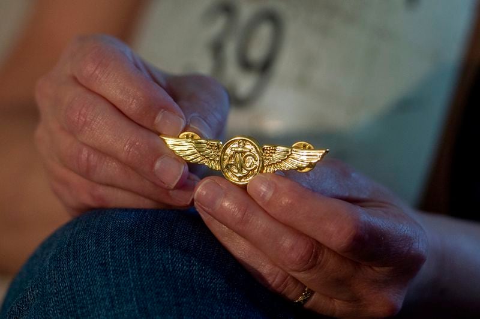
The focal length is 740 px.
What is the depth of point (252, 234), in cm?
29.5
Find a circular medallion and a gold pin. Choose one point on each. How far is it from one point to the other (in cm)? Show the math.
Circular medallion: pixel (240, 159), depth ≈ 30.8 cm
Gold pin: pixel (243, 156), depth ≈ 30.9 cm
Offset across the image ≈ 0.2 cm
Depth offset = 30.9 − 30.8 = 0.1 cm
Straight-line distance = √(offset across the image² + depth offset²) = √(0.2² + 0.1²) = 0.2 cm
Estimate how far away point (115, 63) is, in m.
0.331
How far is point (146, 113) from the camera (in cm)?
32.2
